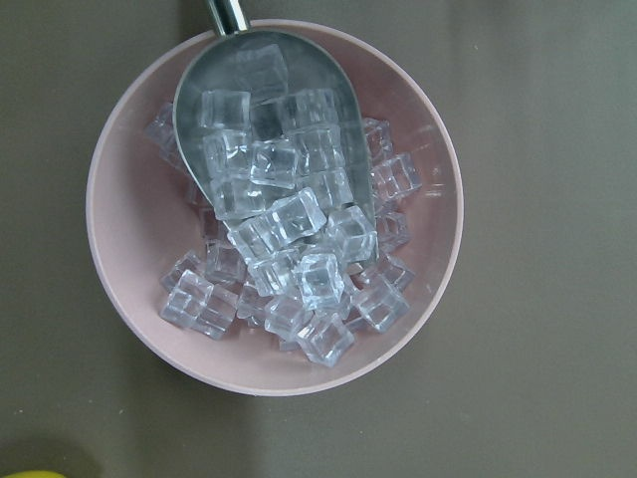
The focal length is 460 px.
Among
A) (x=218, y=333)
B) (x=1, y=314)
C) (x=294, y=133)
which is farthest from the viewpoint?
(x=1, y=314)

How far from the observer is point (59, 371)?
1.107ft

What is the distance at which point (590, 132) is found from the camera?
345 millimetres

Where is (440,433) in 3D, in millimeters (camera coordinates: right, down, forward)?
(91, 148, 346)

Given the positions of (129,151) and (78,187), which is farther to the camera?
(78,187)

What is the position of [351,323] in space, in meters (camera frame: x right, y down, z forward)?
(0.019, 0.051, 0.274)

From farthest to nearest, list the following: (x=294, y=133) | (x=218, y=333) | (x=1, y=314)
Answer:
(x=1, y=314)
(x=218, y=333)
(x=294, y=133)

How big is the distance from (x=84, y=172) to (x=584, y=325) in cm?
39.0

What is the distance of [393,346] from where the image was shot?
24.9 centimetres

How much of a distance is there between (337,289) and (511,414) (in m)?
0.19

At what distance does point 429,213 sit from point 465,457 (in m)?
0.20

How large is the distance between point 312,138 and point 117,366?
22.5 centimetres

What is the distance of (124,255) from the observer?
262 millimetres

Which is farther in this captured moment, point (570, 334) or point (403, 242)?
point (570, 334)

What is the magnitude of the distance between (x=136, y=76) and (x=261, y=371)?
231 millimetres

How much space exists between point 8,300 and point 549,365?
40.5cm

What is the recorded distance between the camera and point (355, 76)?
26.9cm

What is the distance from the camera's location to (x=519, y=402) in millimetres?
347

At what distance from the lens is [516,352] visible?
1.137ft

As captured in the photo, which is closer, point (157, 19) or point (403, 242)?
point (403, 242)

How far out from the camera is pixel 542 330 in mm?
347

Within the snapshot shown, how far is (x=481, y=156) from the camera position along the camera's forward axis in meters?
0.34

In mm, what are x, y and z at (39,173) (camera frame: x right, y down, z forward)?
(-205, -47, 335)
